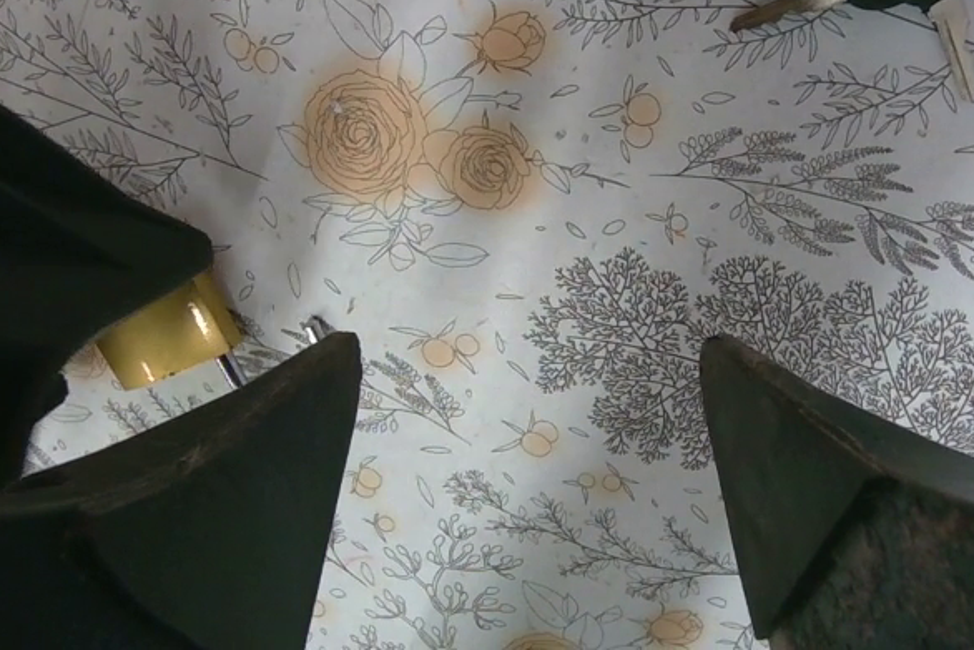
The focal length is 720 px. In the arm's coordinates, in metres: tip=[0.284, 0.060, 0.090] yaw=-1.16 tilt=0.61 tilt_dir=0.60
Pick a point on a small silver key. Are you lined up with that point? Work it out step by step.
Small silver key: at (949, 10)
Spot straight below the gripper: (568, 242)
Offset right in the image: about 0.107 m
Offset up in the image: about 0.069 m
Image right, in the arm's axes = (cos(yaw), sin(yaw)) = (cos(-1.16), sin(-1.16)) = (0.399, -0.917)
Image up, in the arm's axes = (-sin(yaw), cos(yaw)) = (0.917, 0.399)
Move = offset right * image right + offset up * image up = 0.107 * (0.399, -0.917) + 0.069 * (0.917, 0.399) = (0.106, -0.071) m
Goal = tip + move = (0.284, 0.060) + (0.106, -0.071) = (0.390, -0.011) m
Length of the move = sqrt(0.106^2 + (-0.071)^2) = 0.128 m
Lined up (within 0.02 m)? 0.128 >= 0.02, so no
